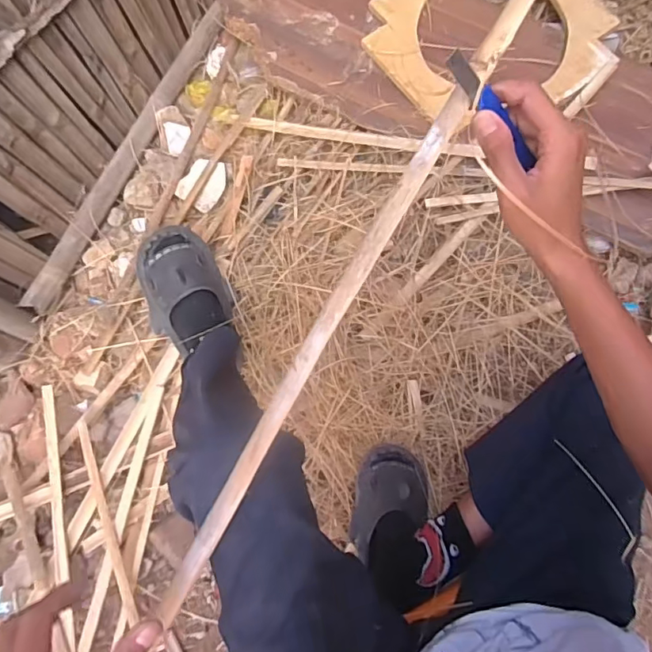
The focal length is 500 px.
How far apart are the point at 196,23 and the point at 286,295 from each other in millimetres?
714

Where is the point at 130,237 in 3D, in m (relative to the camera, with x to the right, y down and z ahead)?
(-0.384, -0.177, 1.042)

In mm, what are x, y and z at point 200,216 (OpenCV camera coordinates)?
(-248, -222, 1045)

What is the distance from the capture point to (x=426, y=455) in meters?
0.907

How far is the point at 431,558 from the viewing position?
710 millimetres

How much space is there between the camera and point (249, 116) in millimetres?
1115

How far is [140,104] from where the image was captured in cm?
108.4

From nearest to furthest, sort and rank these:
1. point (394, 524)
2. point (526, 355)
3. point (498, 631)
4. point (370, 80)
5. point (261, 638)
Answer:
point (261, 638), point (498, 631), point (394, 524), point (526, 355), point (370, 80)

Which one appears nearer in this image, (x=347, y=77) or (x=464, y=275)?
(x=464, y=275)

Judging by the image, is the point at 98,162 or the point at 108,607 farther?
the point at 98,162

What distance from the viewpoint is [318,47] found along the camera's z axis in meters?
1.106

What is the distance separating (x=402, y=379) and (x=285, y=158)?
1.655 ft

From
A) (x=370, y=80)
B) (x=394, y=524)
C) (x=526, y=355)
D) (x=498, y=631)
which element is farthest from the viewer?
(x=370, y=80)

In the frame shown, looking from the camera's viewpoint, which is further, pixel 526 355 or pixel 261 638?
pixel 526 355

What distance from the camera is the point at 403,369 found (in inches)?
35.97

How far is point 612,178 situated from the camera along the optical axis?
921 millimetres

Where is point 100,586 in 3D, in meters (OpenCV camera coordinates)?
(-0.352, 0.411, 0.845)

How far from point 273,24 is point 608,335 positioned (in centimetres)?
105.2

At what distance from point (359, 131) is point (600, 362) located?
0.787m

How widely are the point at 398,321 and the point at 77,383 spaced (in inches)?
23.28

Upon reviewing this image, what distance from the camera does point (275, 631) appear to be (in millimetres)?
455

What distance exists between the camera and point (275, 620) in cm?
45.5

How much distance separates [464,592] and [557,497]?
7.07 inches
